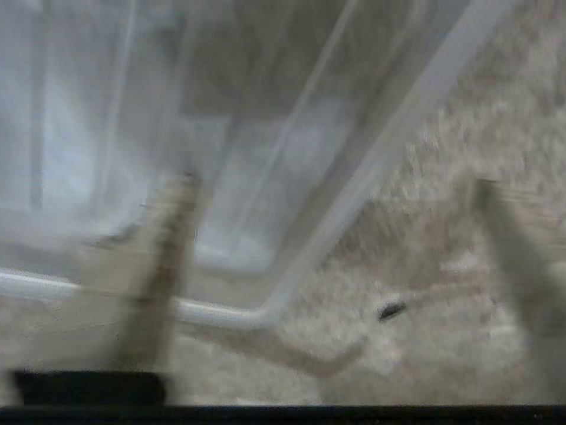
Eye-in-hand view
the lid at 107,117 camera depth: 4.6 in
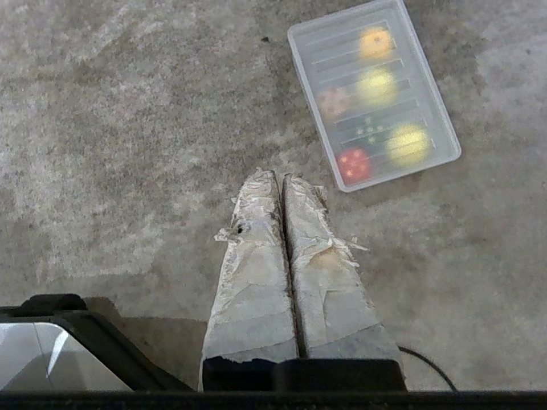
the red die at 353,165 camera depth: 22.5 in
